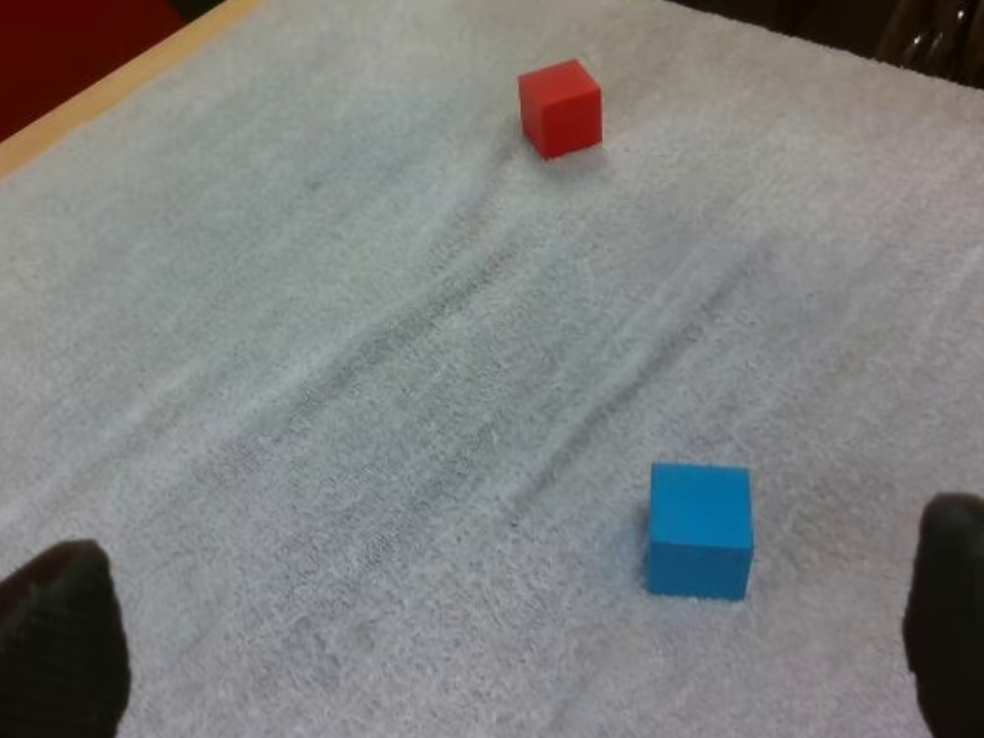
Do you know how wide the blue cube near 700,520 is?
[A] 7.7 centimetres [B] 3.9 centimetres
[B] 3.9 centimetres
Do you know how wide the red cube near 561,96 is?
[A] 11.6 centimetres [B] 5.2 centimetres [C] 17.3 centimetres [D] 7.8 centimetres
[B] 5.2 centimetres
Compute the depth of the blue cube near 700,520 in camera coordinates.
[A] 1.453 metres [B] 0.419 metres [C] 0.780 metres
[B] 0.419 metres
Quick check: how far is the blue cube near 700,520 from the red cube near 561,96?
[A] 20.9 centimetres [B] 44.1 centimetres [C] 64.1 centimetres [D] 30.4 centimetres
[D] 30.4 centimetres
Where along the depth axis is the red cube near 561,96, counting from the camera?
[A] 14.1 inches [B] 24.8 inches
[B] 24.8 inches
